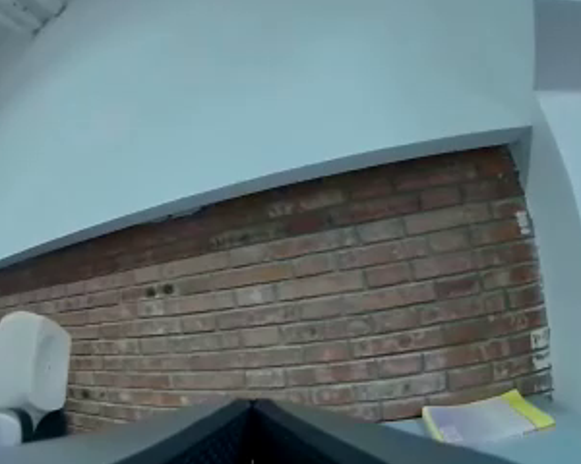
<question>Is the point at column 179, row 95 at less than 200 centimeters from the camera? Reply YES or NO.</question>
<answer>YES.</answer>
